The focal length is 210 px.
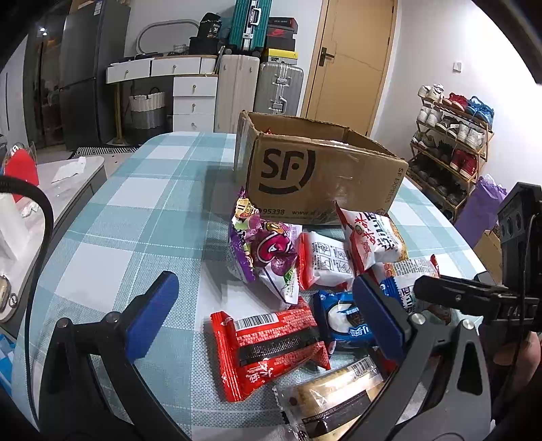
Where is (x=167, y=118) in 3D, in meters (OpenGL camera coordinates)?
(-1.007, 0.976, -1.814)

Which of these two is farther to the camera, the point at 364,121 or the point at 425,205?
the point at 364,121

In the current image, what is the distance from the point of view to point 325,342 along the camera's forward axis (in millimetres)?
145

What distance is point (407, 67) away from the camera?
1853 mm

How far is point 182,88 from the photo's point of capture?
1.46m

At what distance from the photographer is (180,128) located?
5.620 feet

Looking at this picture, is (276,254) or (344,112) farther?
(344,112)

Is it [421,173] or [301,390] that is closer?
[301,390]

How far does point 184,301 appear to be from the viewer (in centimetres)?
17.4

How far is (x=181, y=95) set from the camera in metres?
1.50

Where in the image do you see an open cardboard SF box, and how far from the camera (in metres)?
(322, 173), 0.237 metres

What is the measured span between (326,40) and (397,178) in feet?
8.84

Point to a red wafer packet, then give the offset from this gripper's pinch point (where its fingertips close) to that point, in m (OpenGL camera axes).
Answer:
(271, 345), offset (0.004, -0.056, 0.006)

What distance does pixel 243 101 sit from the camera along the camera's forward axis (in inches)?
63.39

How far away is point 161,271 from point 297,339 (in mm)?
151

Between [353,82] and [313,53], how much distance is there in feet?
2.28

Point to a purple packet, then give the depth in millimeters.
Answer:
(264,251), 171 millimeters

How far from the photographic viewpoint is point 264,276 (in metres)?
0.17

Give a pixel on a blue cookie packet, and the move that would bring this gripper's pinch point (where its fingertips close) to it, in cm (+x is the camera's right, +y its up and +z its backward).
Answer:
(345, 319), offset (6.7, -5.4, -2.2)

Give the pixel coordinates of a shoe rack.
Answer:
(450,145)

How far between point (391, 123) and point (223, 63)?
2429 millimetres

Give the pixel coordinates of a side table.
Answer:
(72, 196)

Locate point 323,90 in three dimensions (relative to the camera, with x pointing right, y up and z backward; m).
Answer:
(0.751, 1.610, -2.309)
